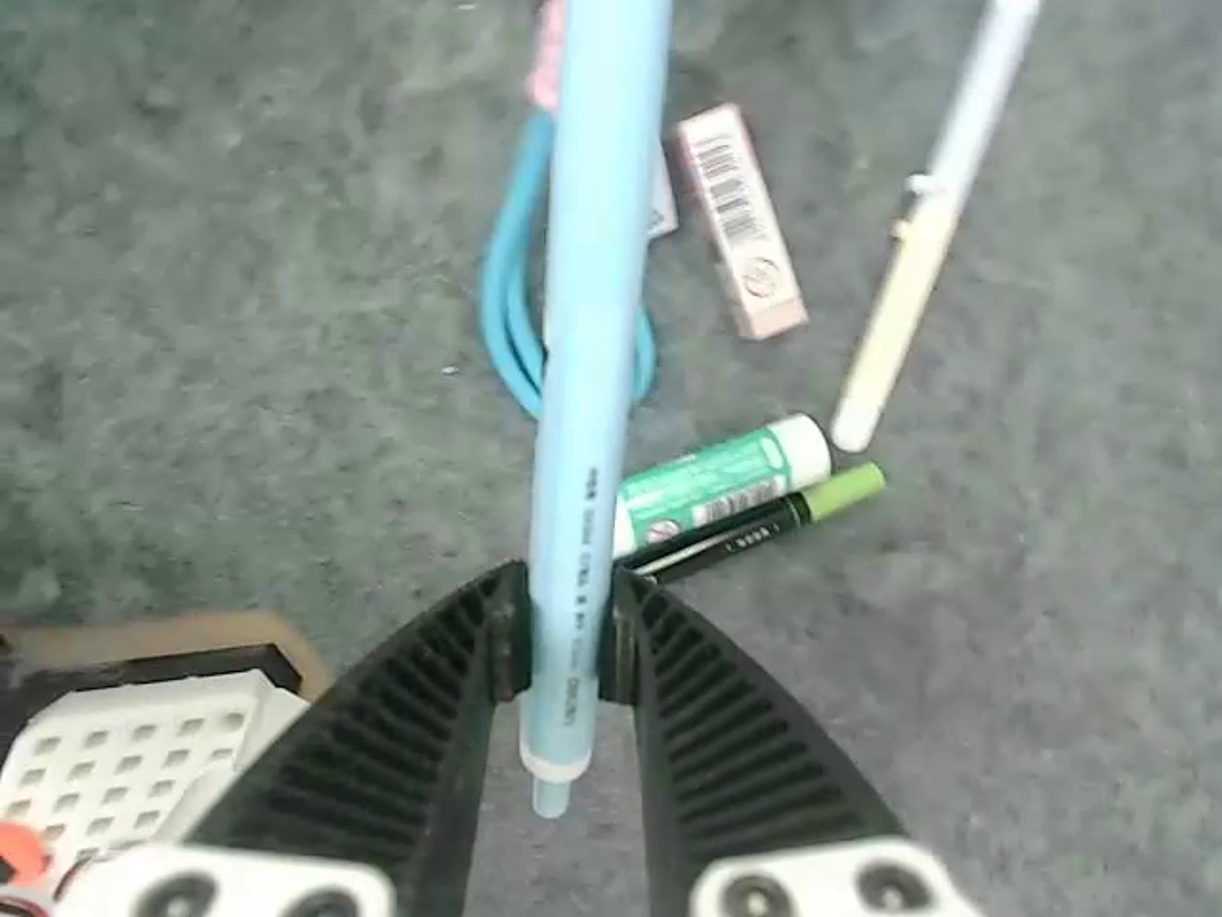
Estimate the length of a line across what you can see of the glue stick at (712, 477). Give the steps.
Actual size ≈ 1.9 cm
Endpoints: (703, 451), (727, 515)
Apparent size = √((727 − 703)² + (515 − 451)²) = 68 px
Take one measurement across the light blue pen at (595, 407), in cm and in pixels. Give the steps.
Actual size ≈ 1.1 cm
Endpoints: (543, 402), (627, 410)
Apparent size = √((627 − 543)² + (410 − 402)²) = 84 px
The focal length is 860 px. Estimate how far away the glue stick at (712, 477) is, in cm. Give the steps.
Distance from the camera = focal length × actual size ÷ apparent size = 860 × 1.9 ÷ 68 = 24.0 cm
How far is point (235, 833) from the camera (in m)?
0.08
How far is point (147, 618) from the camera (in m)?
0.23
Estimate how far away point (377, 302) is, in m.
0.22
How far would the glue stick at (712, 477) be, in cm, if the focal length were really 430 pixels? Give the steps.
Distance from the camera = focal length × actual size ÷ apparent size = 430 × 1.9 ÷ 68 = 12.0 cm
